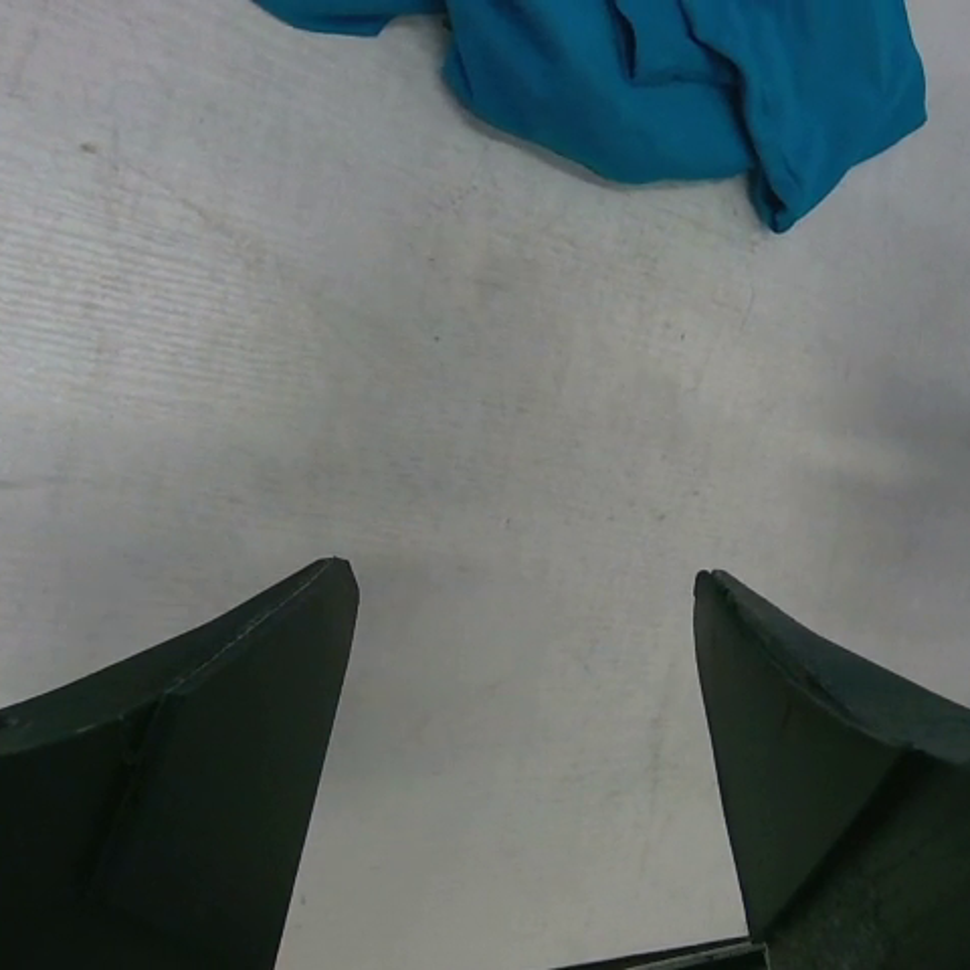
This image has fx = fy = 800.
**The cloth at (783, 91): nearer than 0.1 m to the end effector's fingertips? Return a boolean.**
false

